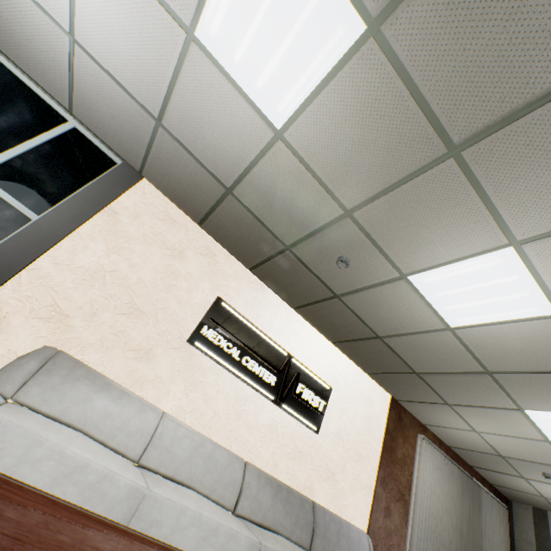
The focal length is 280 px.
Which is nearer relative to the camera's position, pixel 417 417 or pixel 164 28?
pixel 164 28

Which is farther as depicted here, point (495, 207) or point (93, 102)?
point (93, 102)

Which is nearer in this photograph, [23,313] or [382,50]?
[382,50]

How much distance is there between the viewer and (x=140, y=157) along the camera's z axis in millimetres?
3463

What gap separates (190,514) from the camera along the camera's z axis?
222 centimetres

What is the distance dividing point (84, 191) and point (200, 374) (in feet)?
8.48

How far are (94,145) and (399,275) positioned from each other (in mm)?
4119

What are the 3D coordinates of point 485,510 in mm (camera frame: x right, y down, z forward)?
(4650, 5202, 6086)

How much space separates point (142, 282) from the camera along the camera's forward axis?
3.36 metres

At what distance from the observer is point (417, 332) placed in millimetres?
3725

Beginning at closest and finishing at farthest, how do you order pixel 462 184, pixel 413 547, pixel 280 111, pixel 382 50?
pixel 382 50, pixel 462 184, pixel 280 111, pixel 413 547

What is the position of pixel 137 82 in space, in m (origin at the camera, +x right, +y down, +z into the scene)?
(-1.36, -1.90, 2.71)

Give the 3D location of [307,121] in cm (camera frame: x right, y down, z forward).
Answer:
(27, -129, 230)

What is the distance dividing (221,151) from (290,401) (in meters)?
3.45

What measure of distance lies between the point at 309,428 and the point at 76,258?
3.81m

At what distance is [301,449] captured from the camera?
3992mm

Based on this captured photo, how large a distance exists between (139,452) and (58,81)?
4.08 meters

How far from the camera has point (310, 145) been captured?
2.45 meters

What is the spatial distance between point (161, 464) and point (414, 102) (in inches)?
149

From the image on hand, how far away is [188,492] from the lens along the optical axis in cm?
252

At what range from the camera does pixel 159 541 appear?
141 cm

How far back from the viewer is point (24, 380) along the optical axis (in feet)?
7.63

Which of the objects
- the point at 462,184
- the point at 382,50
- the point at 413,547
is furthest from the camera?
the point at 413,547
